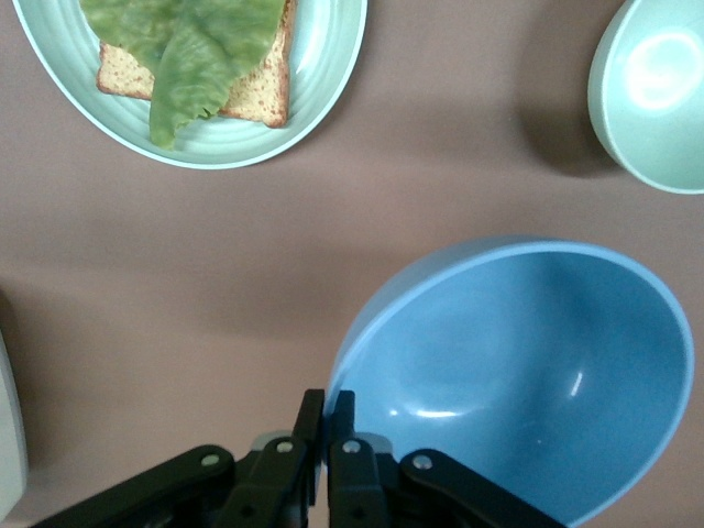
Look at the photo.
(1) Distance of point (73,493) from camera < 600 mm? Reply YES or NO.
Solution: YES.
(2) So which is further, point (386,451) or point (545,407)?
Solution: Point (545,407).
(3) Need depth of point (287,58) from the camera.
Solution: Approximately 257 mm.
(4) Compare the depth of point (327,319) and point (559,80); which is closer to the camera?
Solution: Point (559,80).
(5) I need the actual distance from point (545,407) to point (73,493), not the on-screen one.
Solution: Approximately 467 mm.
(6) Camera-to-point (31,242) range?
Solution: Approximately 321 mm.
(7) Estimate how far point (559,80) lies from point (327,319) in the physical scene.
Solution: Approximately 238 mm.
